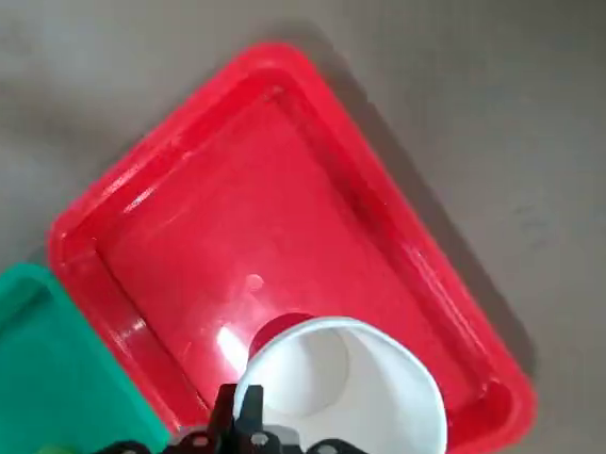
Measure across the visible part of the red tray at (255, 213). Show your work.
True size ≈ 23.1 cm
Edge pixels: (153, 405), (417, 219)
Size in the image = √((417 − 153)² + (405 − 219)²) = 323 px
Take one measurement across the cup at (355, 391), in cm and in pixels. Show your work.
True size ≈ 7.3 cm
Edge pixels: (248, 361), (445, 417)
Size in the image = √((445 − 248)² + (417 − 361)²) = 205 px
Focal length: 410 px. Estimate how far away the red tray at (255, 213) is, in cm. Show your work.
Depth = focal length × true size / size in the image = 410 × 23.1 / 323 = 29.3 cm
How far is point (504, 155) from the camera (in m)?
0.27
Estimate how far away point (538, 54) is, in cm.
25.7
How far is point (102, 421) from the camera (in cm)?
38.1
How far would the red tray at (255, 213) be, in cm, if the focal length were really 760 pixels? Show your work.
Depth = focal length × true size / size in the image = 760 × 23.1 / 323 = 54.4 cm
